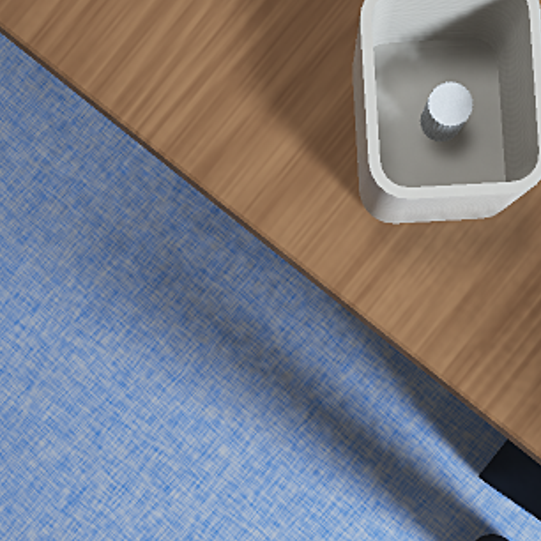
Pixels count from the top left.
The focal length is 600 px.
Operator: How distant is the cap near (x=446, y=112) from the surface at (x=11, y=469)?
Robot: Measured in 3D, the distance from the surface at (x=11, y=469) to the cap near (x=446, y=112) is 1.021 meters.
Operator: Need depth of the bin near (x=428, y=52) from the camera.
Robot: The z-distance from the camera to the bin near (x=428, y=52) is 0.341 meters.
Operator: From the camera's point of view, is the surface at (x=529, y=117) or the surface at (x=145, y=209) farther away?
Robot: From the camera's viewpoint, the farther of the surface at (x=145, y=209) and the surface at (x=529, y=117) is the surface at (x=145, y=209).
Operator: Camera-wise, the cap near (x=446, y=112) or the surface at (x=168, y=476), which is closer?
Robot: When the cap near (x=446, y=112) and the surface at (x=168, y=476) are compared by distance to the camera, the closer is the cap near (x=446, y=112).
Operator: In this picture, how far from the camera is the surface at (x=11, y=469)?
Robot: The z-distance from the camera to the surface at (x=11, y=469) is 1.053 meters.
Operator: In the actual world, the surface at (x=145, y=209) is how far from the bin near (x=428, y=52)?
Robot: distance from the surface at (x=145, y=209) to the bin near (x=428, y=52) is roughly 0.828 meters
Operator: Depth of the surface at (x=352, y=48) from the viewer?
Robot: In this image, the depth of the surface at (x=352, y=48) is roughly 0.347 meters.
